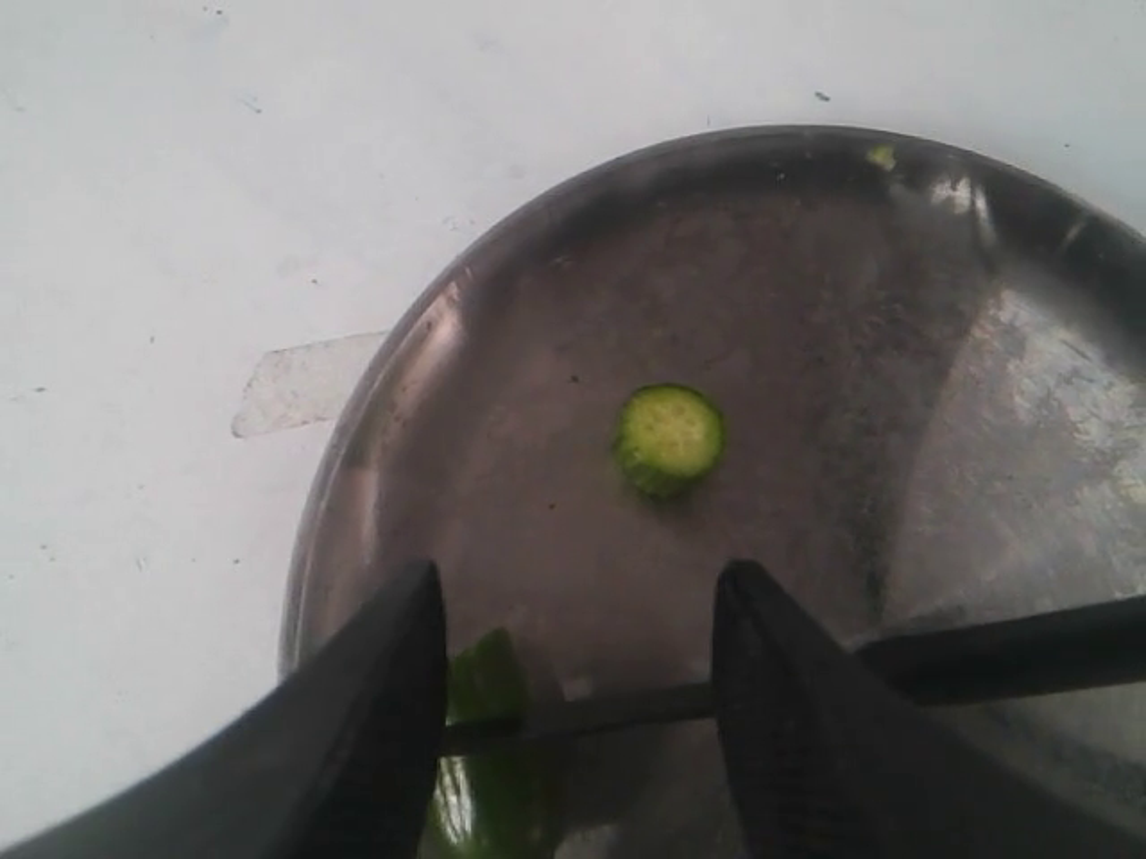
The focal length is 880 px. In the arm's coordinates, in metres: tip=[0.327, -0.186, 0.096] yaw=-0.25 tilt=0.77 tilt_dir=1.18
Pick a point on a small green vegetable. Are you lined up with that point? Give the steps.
Small green vegetable: pixel (486, 677)
Spot straight below the gripper: (530, 675)
Error right in the picture: about -0.010 m
Error up in the picture: about -0.002 m
Picture right, in the arm's axes = (cos(yaw), sin(yaw)) = (cos(-0.25), sin(-0.25)) = (0.969, -0.247)
Picture up, in the arm's axes = (-sin(yaw), cos(yaw)) = (0.247, 0.969)
Move = error right * picture right + error up * picture up = -0.010 * (0.969, -0.247) + (-0.002) * (0.247, 0.969) = (-0.010, 0.001) m
Goal = tip + move = (0.327, -0.186) + (-0.010, 0.001) = (0.317, -0.185) m
Length of the move = sqrt((-0.010)^2 + 0.001^2) = 0.010 m
Lined up (within 0.02 m)? 0.010 < 0.02, so yes
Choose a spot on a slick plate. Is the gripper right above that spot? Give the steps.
Slick plate: pixel (359, 519)
Spot straight below the gripper: (530, 675)
Error right in the picture: about -0.039 m
Error up in the picture: about 0.031 m
Picture right, in the arm's axes = (cos(yaw), sin(yaw)) = (cos(-0.25), sin(-0.25)) = (0.969, -0.247)
Picture up, in the arm's axes = (-sin(yaw), cos(yaw)) = (0.247, 0.969)
Move = error right * picture right + error up * picture up = -0.039 * (0.969, -0.247) + 0.031 * (0.247, 0.969) = (-0.030, 0.040) m
Goal = tip + move = (0.327, -0.186) + (-0.030, 0.040) = (0.297, -0.146) m
Length of the move = sqrt((-0.030)^2 + 0.040^2) = 0.050 m
Lined up (within 0.02 m)? 0.050 >= 0.02, so no
